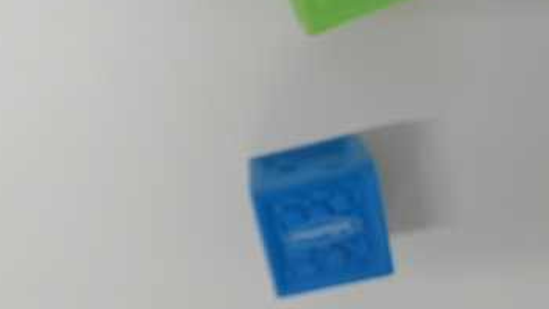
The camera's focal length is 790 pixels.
Hey, how wide's the small blue moulded-plastic cube in centimeters? Format: JSON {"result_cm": 5.2}
